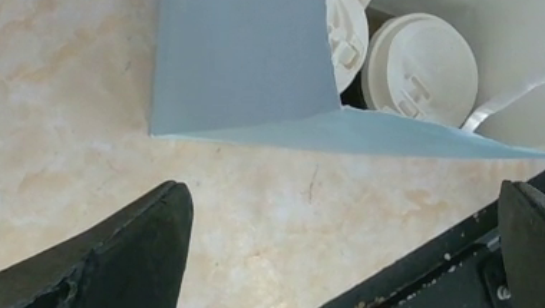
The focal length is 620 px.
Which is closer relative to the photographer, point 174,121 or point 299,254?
point 174,121

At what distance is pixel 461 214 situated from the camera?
58.2cm

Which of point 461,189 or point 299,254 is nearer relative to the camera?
point 299,254

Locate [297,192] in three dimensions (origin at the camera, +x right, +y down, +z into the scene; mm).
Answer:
(22, 31, 506)

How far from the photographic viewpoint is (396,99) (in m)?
0.397

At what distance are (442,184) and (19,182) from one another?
14.01 inches

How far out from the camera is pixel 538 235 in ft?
0.377

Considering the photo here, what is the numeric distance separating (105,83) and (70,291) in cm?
36.9

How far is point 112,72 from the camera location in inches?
17.47

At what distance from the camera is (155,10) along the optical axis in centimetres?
45.6

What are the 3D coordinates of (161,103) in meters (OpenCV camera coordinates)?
(-0.074, -0.035, 0.432)

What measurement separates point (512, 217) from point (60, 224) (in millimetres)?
355

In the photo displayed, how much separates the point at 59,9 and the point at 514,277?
0.376 m

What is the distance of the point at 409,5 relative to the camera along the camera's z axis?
451mm

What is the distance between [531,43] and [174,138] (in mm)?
248

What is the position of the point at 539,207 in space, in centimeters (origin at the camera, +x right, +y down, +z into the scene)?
(5.3, 1.1, 11.7)

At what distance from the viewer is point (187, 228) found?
15.4cm

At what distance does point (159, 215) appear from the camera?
0.128 m

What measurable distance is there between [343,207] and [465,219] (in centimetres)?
14.1

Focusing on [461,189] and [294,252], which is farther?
[461,189]

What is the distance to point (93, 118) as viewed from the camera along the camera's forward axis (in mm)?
439

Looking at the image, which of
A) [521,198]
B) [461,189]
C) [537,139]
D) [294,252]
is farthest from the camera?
[461,189]

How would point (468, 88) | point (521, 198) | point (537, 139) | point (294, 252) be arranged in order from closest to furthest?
point (521, 198)
point (537, 139)
point (468, 88)
point (294, 252)
